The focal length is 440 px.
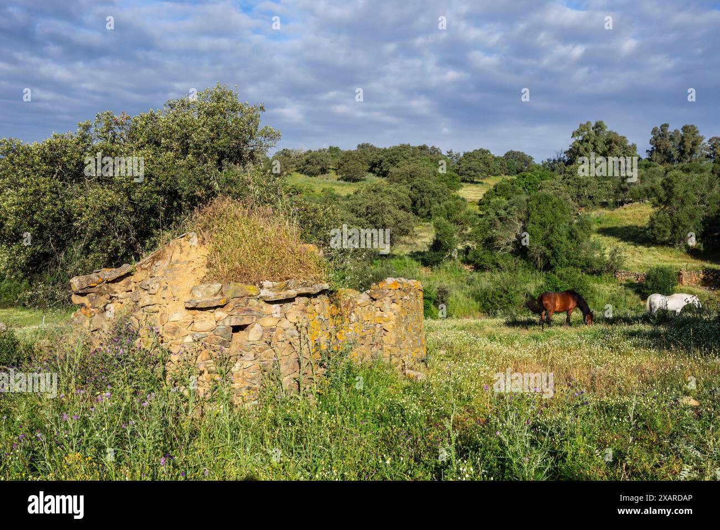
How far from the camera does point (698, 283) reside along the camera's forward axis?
30609mm

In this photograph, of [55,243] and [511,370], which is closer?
[511,370]

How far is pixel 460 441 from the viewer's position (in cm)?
546

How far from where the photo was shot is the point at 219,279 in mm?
6910

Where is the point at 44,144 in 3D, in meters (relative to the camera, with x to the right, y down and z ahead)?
(-10.41, -3.98, 14.52)

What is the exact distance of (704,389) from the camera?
7113mm

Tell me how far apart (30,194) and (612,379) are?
1681 centimetres

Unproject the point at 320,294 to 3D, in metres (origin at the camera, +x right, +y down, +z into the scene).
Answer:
(-0.67, 0.52, 7.59)

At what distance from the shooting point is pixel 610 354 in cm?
1057

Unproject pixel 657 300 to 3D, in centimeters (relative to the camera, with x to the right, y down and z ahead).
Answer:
(1540, 187, 2280)

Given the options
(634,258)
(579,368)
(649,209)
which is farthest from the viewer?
(649,209)

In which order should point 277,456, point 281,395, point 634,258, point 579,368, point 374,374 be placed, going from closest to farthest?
point 277,456, point 281,395, point 374,374, point 579,368, point 634,258

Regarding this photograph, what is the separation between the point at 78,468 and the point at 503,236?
37.1 metres

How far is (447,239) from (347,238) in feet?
50.8

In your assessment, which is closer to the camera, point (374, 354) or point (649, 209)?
point (374, 354)

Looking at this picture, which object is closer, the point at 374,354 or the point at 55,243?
the point at 374,354

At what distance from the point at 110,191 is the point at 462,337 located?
40.7 ft

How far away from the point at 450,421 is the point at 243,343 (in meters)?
3.13

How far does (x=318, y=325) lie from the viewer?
7.32 metres

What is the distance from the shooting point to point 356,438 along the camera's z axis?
519cm

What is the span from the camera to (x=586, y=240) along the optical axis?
36375 mm

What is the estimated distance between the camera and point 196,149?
16.1m

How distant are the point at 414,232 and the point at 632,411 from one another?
114 ft
